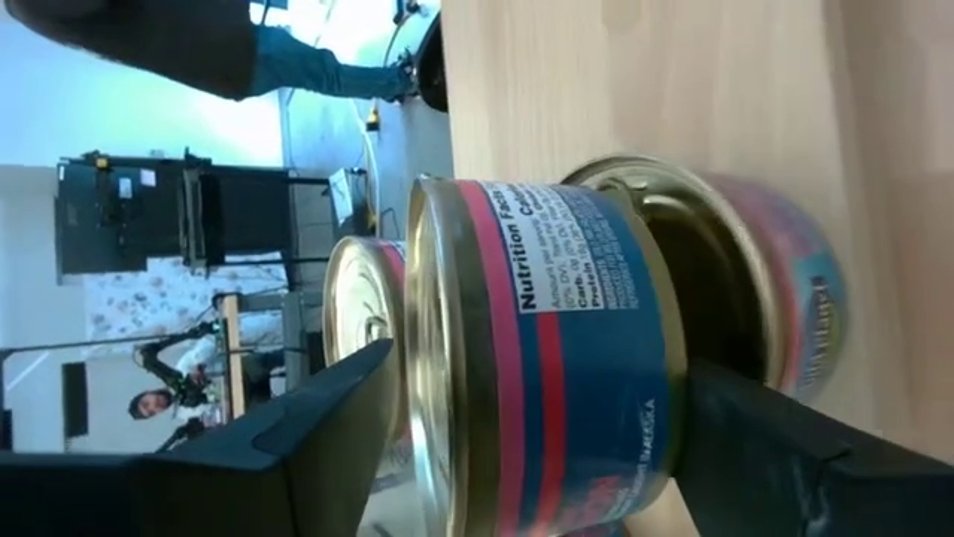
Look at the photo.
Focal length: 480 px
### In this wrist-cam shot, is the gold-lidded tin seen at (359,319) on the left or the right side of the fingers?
Left.

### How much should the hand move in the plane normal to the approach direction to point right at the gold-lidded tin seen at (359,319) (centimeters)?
5.5 cm to the left, 2.2 cm down.

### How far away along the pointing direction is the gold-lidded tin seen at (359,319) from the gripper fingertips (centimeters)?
6.6 cm.

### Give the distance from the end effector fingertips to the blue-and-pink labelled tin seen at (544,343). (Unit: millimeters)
29 mm.

